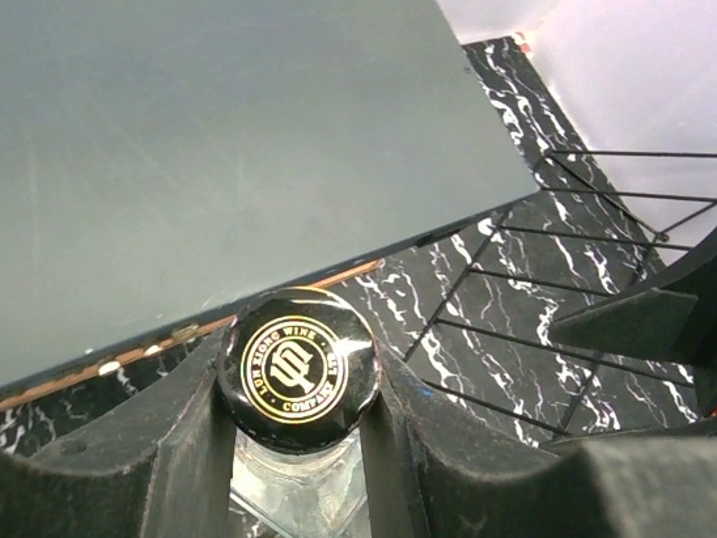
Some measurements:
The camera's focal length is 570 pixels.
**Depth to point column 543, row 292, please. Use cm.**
Approximately 74.2 cm

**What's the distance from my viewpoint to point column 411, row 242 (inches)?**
Approximately 14.4 in

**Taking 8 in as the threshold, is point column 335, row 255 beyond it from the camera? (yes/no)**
Yes

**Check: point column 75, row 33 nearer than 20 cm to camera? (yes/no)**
No

